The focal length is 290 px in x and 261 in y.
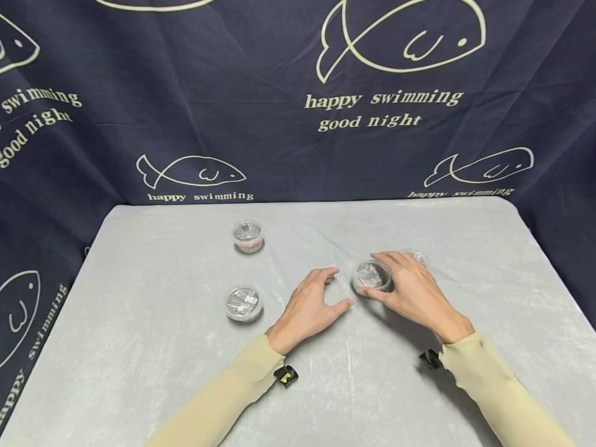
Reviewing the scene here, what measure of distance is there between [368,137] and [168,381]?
0.594 m

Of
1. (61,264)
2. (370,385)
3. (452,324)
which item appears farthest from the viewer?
(61,264)

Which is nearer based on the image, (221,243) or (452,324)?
(452,324)

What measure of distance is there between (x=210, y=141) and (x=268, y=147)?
0.363ft

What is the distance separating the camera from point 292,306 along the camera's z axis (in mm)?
475

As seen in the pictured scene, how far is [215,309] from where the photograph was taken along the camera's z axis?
1.846 ft

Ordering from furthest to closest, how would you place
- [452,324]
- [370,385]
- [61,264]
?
[61,264]
[370,385]
[452,324]

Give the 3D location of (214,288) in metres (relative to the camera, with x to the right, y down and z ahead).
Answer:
(-0.172, 0.148, 0.589)

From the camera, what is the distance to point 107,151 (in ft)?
1.879

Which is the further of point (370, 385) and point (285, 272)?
point (285, 272)

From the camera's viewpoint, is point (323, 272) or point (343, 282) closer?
point (323, 272)

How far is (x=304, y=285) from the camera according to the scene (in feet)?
1.632

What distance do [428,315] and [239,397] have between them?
11.63 inches

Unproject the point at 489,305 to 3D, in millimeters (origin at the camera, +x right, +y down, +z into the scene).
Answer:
(363, 173, 571)

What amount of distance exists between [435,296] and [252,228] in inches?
14.31

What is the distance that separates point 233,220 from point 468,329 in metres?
0.521

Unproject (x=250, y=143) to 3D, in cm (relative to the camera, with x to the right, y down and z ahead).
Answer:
(-8.9, -16.7, 54.4)

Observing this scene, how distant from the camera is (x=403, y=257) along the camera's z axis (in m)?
0.511

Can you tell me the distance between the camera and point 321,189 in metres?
0.687

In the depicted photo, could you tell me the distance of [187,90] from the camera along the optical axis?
17.68 inches

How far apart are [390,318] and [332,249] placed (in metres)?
0.189

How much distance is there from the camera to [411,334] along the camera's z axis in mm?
541

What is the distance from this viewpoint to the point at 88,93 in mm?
467
